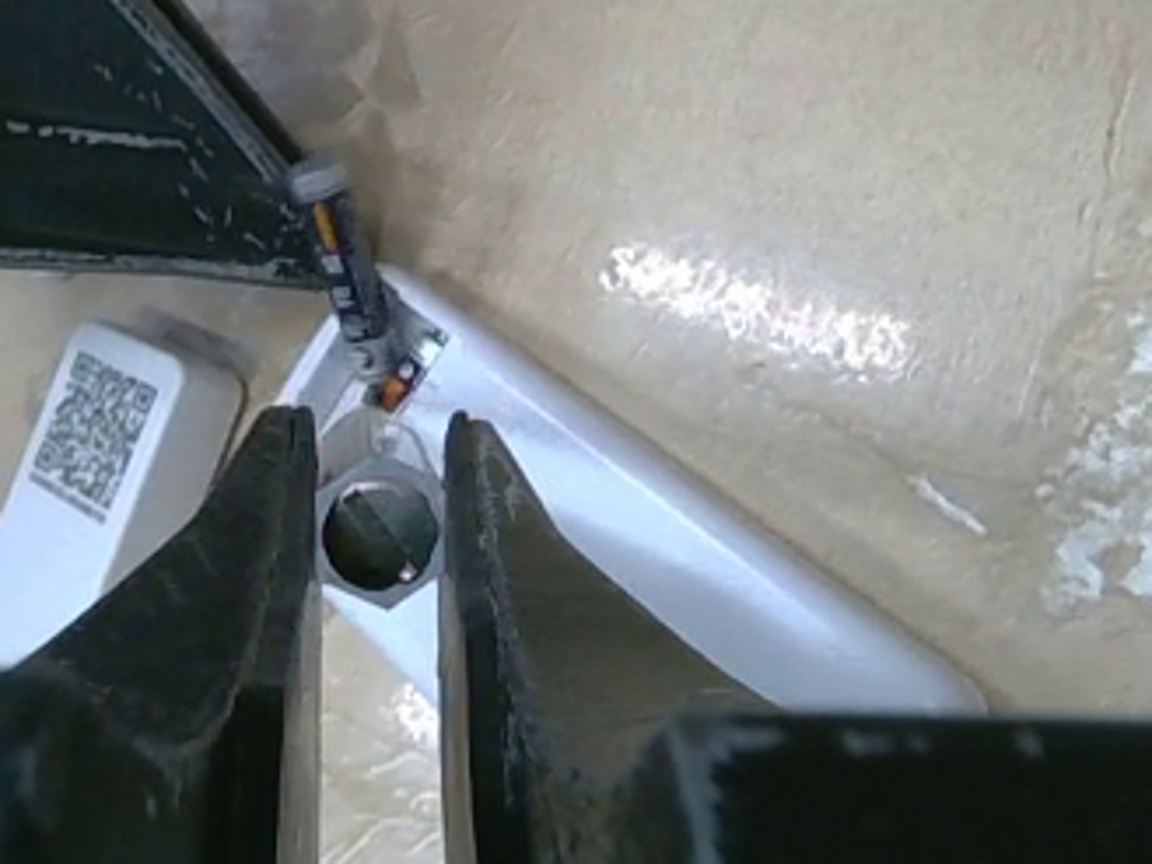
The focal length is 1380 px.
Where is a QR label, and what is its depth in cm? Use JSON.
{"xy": [103, 414], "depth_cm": 27.3}
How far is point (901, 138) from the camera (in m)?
0.218
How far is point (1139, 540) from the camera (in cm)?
18.5
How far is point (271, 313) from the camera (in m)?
0.283
